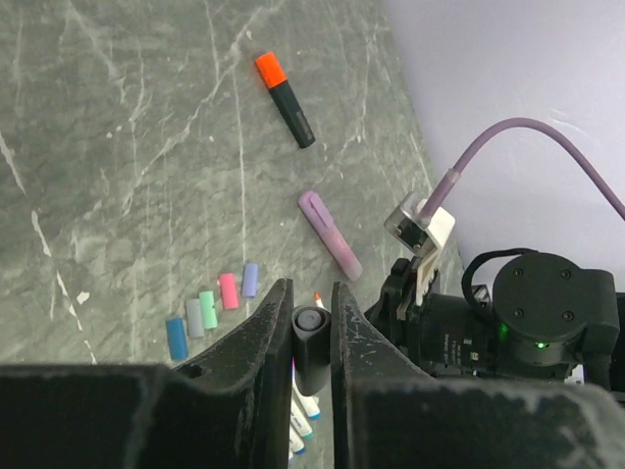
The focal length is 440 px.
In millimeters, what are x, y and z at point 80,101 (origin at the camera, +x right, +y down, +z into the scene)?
(-168, -96, 326)

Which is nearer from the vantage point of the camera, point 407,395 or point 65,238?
point 407,395

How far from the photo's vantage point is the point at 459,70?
0.727 meters

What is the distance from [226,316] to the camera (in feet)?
1.250

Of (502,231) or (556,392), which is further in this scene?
(502,231)

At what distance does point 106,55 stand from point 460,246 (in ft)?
2.170

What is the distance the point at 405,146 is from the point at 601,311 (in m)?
0.476

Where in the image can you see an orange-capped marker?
[284, 85]

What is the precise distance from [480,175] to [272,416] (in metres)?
0.750

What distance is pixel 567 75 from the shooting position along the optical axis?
63.3 centimetres

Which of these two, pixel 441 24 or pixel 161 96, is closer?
pixel 161 96

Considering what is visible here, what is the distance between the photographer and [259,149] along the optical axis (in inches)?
17.69

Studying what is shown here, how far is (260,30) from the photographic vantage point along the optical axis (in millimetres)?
483

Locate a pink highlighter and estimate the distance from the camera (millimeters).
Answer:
(331, 232), 485 millimeters

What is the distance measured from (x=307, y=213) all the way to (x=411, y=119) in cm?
33.9

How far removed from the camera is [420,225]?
317mm

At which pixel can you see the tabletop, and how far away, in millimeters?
(57, 144), 309 millimeters

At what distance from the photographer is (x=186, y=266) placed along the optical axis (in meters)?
0.364

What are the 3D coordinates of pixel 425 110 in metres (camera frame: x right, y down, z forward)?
(0.203, -0.222, 0.779)

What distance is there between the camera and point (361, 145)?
0.590 m
